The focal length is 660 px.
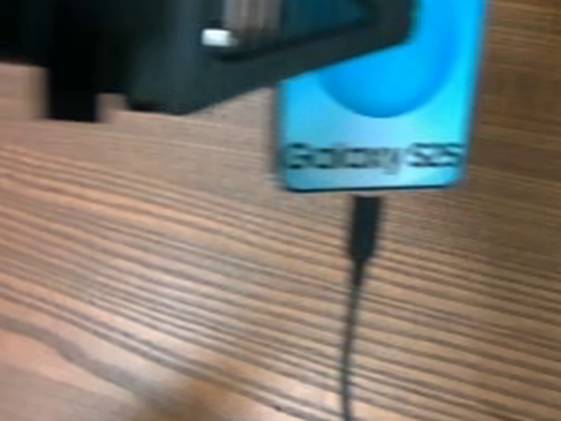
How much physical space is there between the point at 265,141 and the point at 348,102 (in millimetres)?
142

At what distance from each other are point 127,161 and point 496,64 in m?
0.219

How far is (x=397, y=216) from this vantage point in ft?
1.089

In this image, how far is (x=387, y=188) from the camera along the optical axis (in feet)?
0.773

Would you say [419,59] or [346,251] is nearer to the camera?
[419,59]

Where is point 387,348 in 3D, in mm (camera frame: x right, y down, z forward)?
(57, 74, 347)

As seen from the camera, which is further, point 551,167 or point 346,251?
point 346,251

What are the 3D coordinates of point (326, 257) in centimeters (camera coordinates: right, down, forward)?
(2.5, 2.5, 35.5)

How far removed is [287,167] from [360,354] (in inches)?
6.38

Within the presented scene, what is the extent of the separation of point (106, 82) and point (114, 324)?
0.952 ft

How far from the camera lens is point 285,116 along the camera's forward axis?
0.729ft

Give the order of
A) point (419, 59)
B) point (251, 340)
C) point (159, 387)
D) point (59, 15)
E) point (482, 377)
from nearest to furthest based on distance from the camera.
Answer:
point (59, 15) < point (419, 59) < point (482, 377) < point (251, 340) < point (159, 387)

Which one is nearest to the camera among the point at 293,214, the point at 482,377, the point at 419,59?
the point at 419,59

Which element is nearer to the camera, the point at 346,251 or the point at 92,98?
the point at 92,98

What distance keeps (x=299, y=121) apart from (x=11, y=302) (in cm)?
32.1

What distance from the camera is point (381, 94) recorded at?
0.221 m

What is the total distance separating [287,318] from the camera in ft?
1.224

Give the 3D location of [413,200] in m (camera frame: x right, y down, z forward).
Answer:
(0.067, -0.005, 0.326)

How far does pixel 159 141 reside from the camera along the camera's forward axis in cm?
39.3

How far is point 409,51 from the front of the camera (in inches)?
8.51

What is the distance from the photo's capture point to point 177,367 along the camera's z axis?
41.7 centimetres

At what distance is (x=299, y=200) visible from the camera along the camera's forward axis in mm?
357

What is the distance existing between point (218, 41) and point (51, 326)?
1.103 feet
